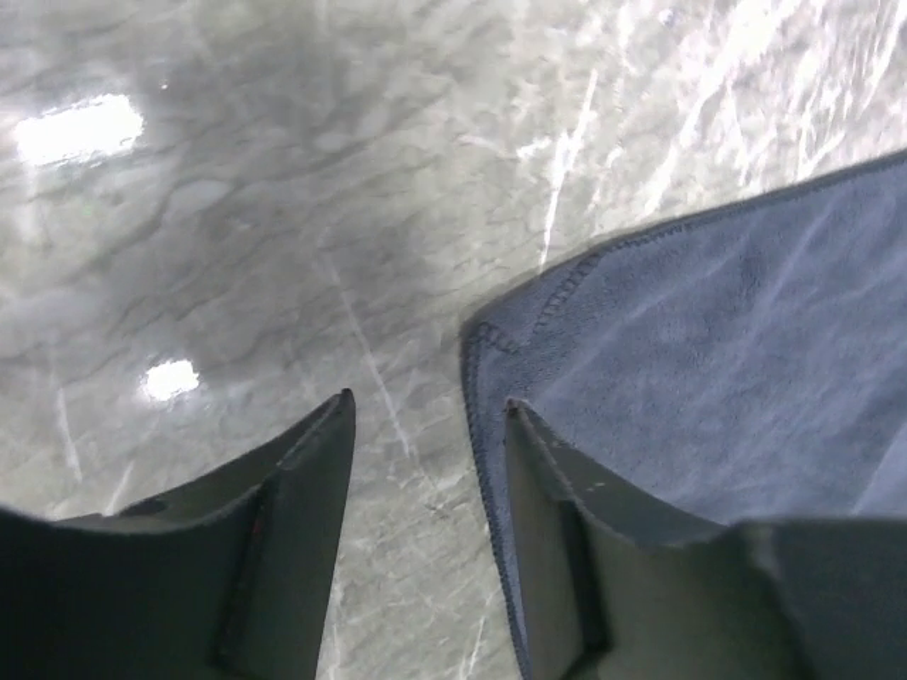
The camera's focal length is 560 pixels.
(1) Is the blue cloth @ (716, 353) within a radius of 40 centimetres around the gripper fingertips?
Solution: Yes.
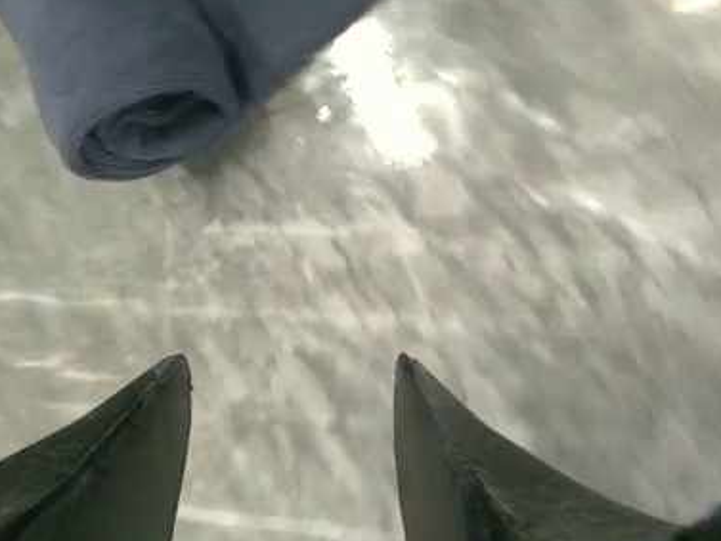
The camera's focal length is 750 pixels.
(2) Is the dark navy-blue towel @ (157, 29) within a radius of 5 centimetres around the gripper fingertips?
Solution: No.
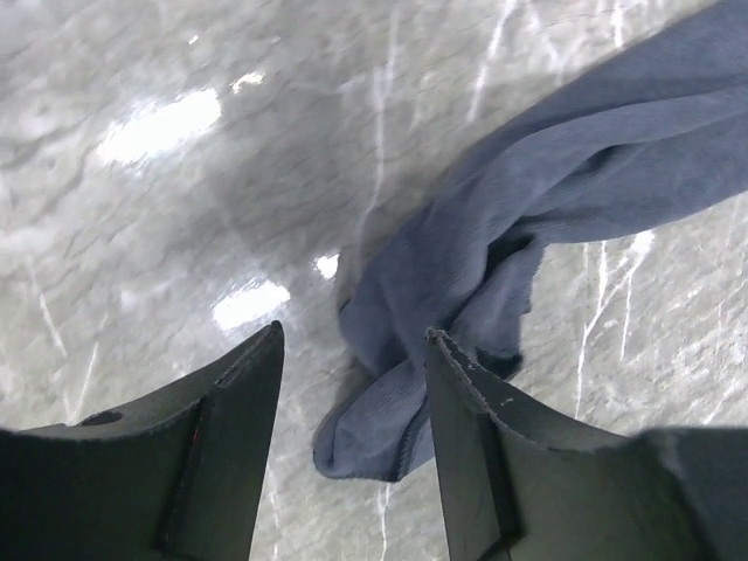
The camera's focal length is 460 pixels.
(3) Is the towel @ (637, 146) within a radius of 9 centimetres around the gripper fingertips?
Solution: No.
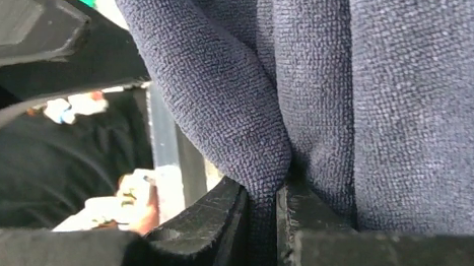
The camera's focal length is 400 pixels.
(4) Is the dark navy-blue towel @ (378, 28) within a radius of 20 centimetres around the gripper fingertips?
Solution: Yes.
